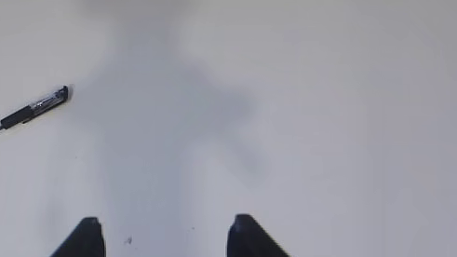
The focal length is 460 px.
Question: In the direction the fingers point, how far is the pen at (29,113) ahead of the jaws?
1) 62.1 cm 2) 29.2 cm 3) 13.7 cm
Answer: 2

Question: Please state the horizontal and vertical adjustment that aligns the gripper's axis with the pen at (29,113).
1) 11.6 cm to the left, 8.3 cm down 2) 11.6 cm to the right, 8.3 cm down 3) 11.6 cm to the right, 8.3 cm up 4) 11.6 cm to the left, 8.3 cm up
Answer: 1

